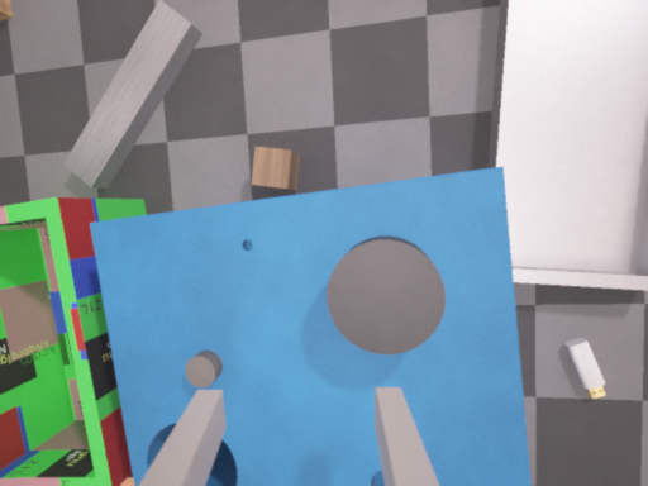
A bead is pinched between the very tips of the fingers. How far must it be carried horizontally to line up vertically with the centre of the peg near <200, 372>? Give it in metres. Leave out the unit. 0.051
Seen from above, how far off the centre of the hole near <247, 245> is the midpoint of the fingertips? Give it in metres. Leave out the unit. 0.055
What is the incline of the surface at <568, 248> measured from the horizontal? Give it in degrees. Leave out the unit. 0
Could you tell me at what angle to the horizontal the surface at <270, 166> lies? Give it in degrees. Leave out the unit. 0
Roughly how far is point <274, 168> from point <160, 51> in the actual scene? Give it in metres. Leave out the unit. 0.101
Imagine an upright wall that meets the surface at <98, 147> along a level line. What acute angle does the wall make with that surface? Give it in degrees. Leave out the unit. 90
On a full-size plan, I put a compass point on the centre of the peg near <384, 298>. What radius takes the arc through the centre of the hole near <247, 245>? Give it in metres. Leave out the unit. 0.059
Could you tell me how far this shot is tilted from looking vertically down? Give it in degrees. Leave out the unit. 11
